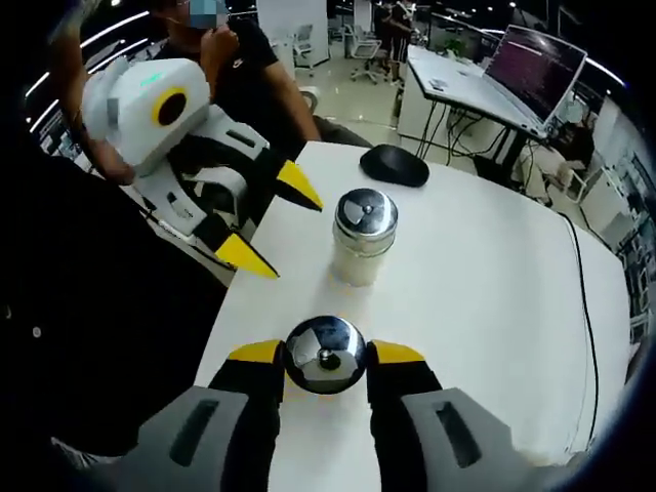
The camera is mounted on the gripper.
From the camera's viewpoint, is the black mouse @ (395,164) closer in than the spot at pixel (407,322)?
no
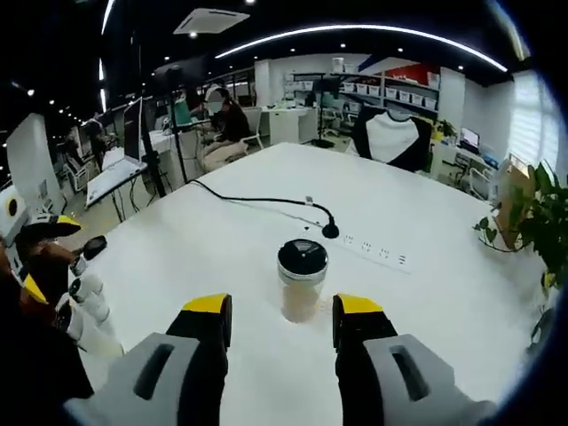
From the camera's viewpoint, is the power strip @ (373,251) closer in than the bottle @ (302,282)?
no
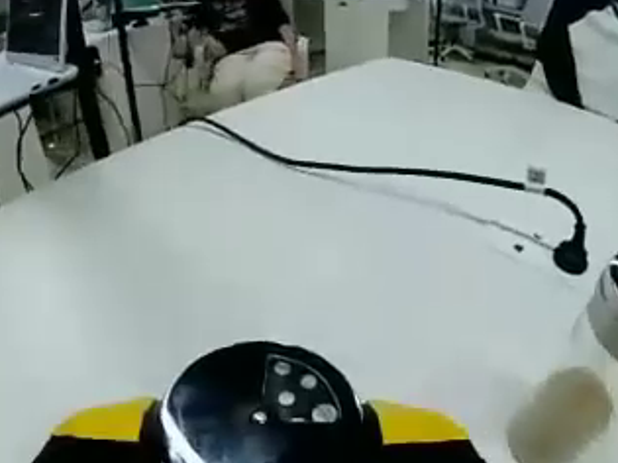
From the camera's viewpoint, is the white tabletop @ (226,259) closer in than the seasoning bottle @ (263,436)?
no
